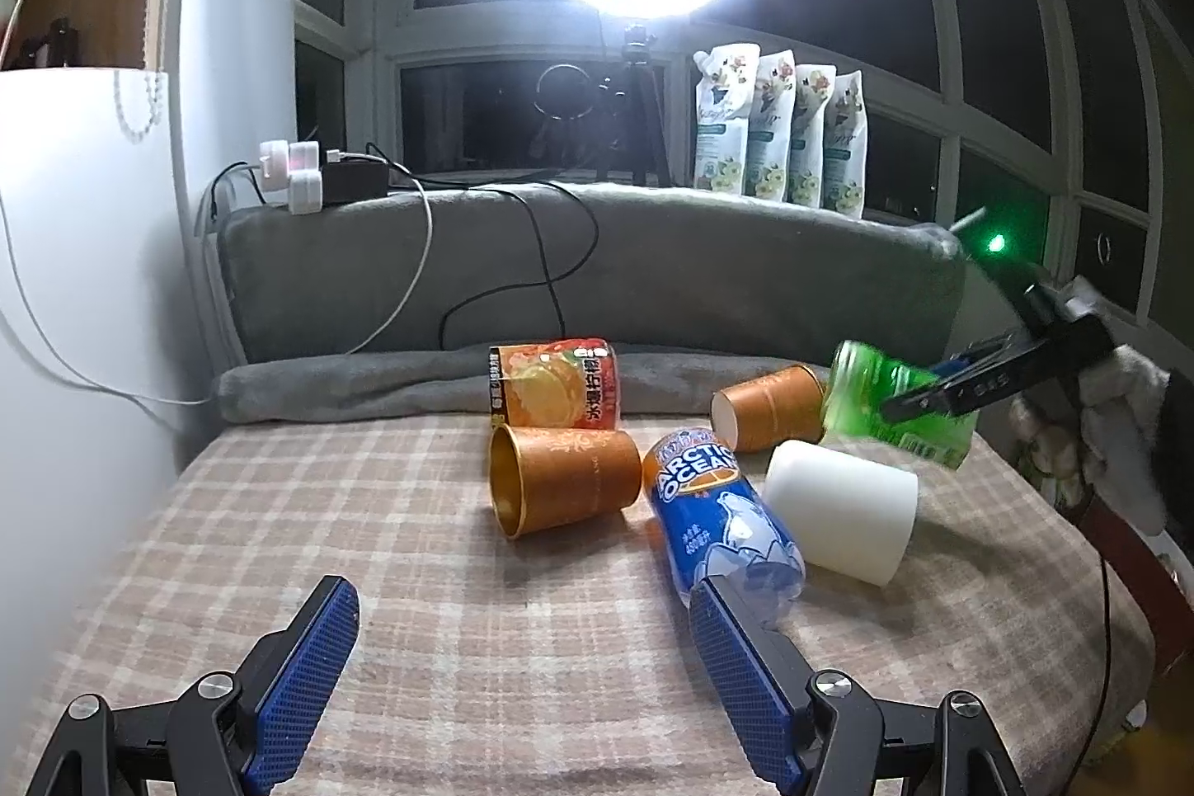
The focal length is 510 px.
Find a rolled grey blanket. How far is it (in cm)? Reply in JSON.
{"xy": [370, 385], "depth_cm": 43.8}
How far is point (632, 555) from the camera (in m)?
0.295
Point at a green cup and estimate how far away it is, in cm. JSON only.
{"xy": [877, 402], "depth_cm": 27.0}
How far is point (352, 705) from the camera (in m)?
0.207
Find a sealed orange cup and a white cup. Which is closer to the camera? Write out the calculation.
Sealed orange cup: at (556, 385), depth ≈ 35.8 cm
White cup: at (840, 509), depth ≈ 24.1 cm
Depths: 24.1 < 35.8
Closer to the camera: white cup
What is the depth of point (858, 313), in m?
0.435
